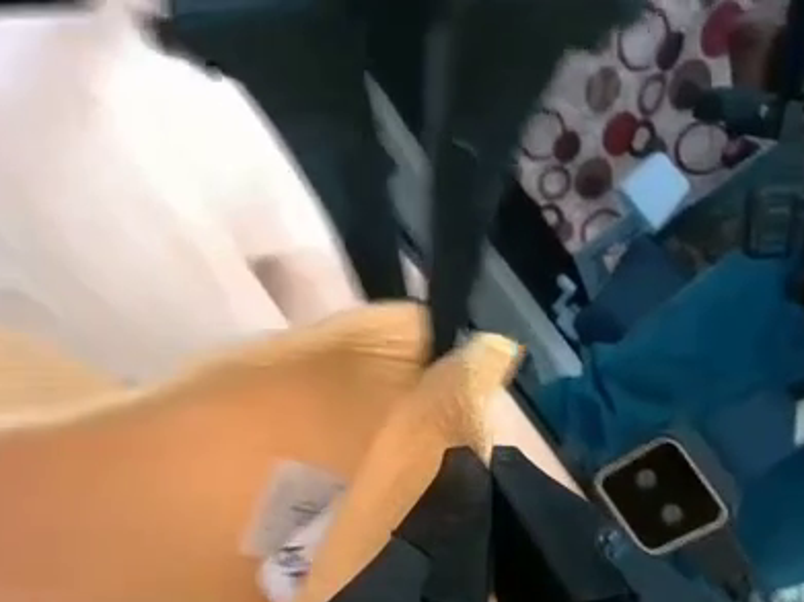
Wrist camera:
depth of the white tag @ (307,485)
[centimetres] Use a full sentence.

The distance from the camera to the white tag @ (307,485) is 17.1 centimetres.

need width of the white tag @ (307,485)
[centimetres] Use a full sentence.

The physical width of the white tag @ (307,485) comes out to 1.3 centimetres.

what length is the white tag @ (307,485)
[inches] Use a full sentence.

The longest side of the white tag @ (307,485) is approximately 1.1 inches.

